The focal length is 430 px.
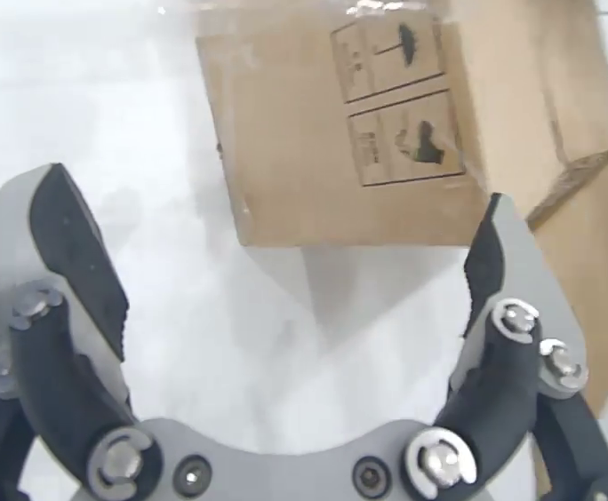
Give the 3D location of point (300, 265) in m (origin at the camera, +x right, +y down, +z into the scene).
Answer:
(-0.002, 0.010, 0.311)

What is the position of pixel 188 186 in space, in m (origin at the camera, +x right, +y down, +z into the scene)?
(-0.068, -0.038, 0.246)

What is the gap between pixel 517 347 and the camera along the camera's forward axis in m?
0.08

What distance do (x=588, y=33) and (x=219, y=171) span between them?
1.038ft

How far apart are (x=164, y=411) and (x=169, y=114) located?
0.17m

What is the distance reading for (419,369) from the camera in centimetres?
41.7

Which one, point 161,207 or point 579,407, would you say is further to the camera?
point 161,207

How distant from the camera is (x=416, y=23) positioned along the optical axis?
5.93 inches

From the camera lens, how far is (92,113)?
0.20 m

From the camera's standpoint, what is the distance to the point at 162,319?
23.8cm

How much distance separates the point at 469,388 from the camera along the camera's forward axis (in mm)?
77

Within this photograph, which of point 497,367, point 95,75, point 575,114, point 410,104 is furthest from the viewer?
point 575,114

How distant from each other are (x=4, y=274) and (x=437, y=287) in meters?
0.42

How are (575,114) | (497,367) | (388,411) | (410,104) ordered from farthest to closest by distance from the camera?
(388,411), (575,114), (410,104), (497,367)

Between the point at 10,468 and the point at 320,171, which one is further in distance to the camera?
the point at 320,171

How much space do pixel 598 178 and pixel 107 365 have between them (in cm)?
30.6

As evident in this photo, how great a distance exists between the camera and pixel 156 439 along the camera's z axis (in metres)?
0.07

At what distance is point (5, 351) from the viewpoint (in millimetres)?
81

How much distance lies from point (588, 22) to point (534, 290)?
0.35 meters

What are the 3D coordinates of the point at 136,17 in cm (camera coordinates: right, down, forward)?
(-9.5, -13.1, 21.7)

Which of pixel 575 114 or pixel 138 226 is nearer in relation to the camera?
pixel 138 226

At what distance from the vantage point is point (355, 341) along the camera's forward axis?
1.159ft

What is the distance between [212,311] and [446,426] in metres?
0.20
